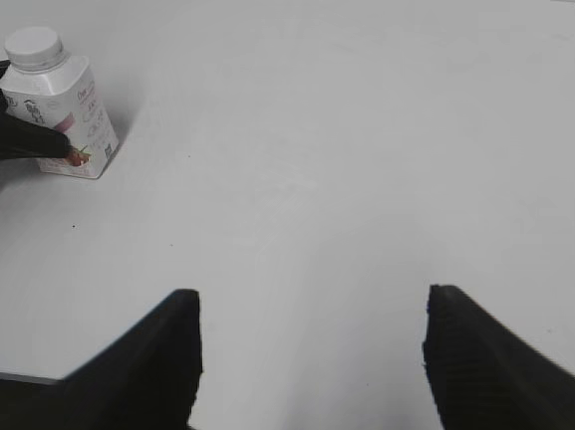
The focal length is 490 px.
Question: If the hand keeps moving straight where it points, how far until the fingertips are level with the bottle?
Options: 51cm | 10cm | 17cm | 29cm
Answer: 29cm

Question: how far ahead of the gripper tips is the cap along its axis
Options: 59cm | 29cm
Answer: 29cm

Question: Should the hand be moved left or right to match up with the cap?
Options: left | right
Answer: left

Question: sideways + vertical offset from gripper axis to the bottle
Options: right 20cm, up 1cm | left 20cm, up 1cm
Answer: left 20cm, up 1cm

